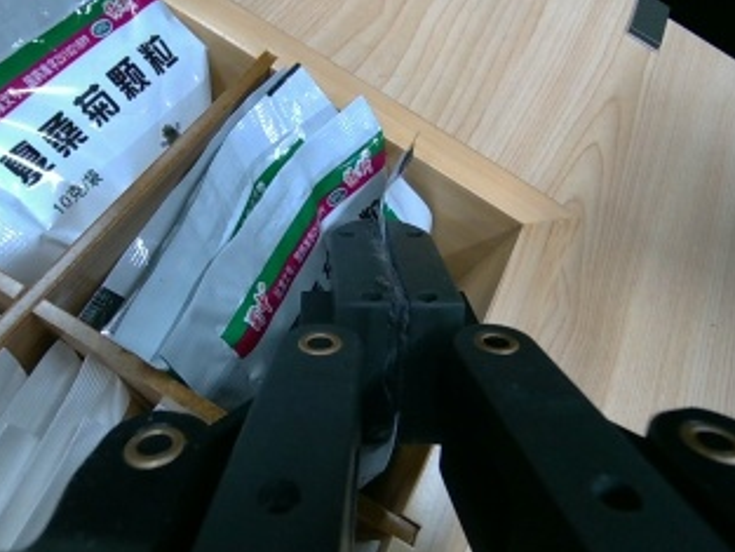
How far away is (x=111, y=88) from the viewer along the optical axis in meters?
0.101

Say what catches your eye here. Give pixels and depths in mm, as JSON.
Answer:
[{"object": "silver sachet", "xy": [313, 217], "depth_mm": 104}]

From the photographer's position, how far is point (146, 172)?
9.3 centimetres

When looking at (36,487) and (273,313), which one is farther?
(273,313)

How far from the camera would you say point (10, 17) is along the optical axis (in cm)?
9.3

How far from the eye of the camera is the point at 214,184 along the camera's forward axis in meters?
0.094

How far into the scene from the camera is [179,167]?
98 mm

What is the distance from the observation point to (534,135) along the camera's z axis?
0.241 metres

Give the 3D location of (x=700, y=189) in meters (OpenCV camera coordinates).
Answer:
(0.166, -0.043, 0.262)

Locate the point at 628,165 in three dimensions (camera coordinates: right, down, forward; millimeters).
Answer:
(125, -53, 252)

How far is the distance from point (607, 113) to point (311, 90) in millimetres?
210

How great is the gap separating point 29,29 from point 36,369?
0.066 m

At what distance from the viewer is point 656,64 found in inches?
11.68

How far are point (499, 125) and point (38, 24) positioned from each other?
18.9cm

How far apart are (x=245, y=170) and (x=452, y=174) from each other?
46 millimetres

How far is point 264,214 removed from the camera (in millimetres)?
96

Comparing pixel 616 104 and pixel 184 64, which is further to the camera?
pixel 616 104

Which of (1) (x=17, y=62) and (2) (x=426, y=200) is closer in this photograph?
(1) (x=17, y=62)
